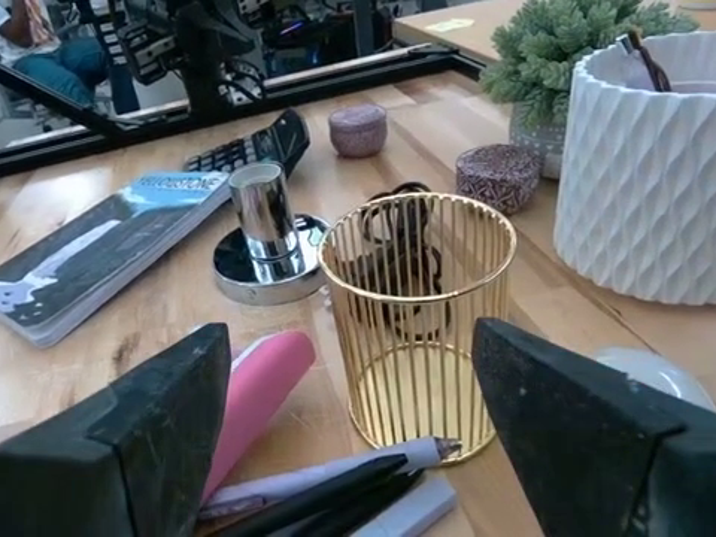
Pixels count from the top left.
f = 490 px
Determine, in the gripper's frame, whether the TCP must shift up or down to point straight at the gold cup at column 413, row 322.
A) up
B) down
B)
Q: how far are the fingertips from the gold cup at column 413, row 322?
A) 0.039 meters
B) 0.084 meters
B)
